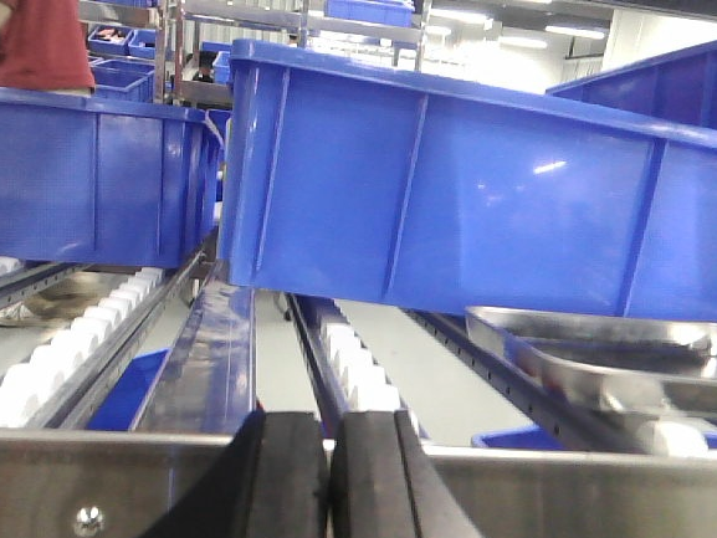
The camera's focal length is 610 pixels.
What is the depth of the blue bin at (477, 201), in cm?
45.6
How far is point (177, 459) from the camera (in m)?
0.162
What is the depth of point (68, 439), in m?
0.160
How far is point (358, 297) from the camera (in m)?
0.475
